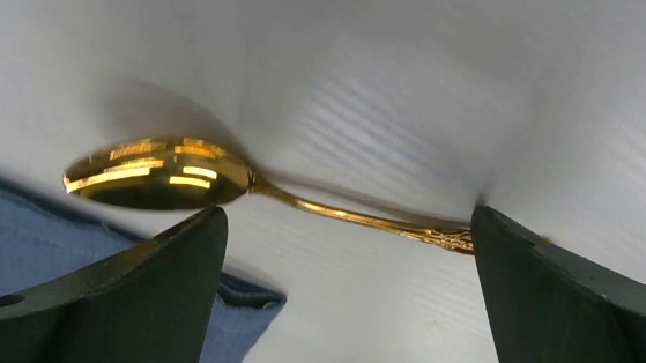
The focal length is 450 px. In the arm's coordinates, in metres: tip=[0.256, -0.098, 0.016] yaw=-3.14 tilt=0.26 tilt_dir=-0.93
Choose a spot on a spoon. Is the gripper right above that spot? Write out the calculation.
Spoon: pixel (338, 210)
Where the gripper would land: (351, 202)
Error right in the image ~ -0.004 m
Error up in the image ~ -0.004 m
Image right, in the arm's axes = (cos(yaw), sin(yaw)) = (cos(-3.14), sin(-3.14)) = (-1.000, -0.002)
Image up, in the arm's axes = (-sin(yaw), cos(yaw)) = (0.002, -1.000)
Move = error right * image right + error up * image up = -0.004 * (-1.000, -0.002) + (-0.004) * (0.002, -1.000) = (0.004, 0.004) m
Goal = tip + move = (0.256, -0.098) + (0.004, 0.004) = (0.260, -0.094) m
Distance to move = sqrt(0.004**2 + 0.004**2) = 0.006 m
Lined up (within 0.02 m)? 0.006 < 0.02, so yes
